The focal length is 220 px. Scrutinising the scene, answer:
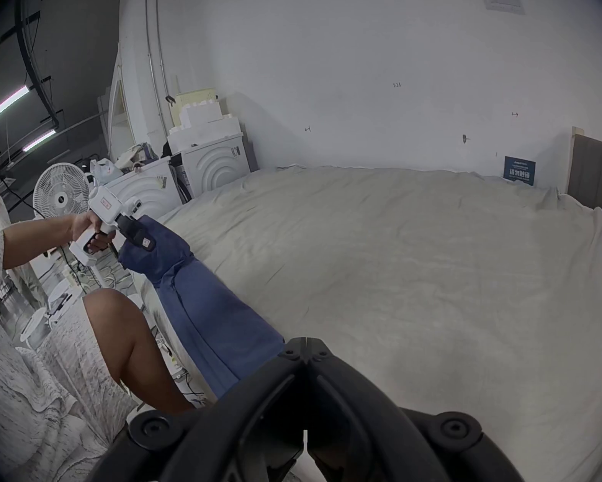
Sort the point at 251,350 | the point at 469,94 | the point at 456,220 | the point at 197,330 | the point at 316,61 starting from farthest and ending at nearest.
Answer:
the point at 316,61 > the point at 469,94 > the point at 456,220 > the point at 197,330 > the point at 251,350

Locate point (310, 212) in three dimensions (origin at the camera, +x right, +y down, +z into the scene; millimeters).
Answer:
(30, -91, 698)

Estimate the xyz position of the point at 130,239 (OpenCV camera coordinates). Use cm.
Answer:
(-41.6, -0.6, 42.7)

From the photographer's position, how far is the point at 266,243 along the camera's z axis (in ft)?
1.929

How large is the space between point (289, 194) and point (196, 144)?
100.1 centimetres

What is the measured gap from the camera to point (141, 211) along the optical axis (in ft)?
3.758

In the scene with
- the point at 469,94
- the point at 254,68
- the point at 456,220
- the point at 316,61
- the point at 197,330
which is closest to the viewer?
the point at 197,330

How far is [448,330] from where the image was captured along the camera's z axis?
0.840 feet

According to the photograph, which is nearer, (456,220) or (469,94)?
(456,220)

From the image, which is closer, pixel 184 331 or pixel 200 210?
pixel 184 331

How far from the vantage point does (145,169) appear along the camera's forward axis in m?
1.111

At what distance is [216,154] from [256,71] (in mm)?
737

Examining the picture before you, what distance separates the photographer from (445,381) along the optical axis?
0.195 metres

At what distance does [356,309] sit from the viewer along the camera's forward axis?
13.34 inches

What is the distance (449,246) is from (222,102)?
217.3 centimetres

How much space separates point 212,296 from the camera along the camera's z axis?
0.409 m

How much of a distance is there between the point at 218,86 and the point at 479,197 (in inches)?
87.56

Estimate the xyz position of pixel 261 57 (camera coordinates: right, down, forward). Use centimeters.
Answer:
(-30.7, -137.7, 124.0)

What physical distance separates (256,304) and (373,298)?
21.6cm

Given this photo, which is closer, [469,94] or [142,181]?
[469,94]

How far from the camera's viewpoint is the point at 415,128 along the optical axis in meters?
0.930

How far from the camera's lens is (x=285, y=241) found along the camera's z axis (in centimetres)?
57.5

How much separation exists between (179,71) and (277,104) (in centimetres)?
148.7
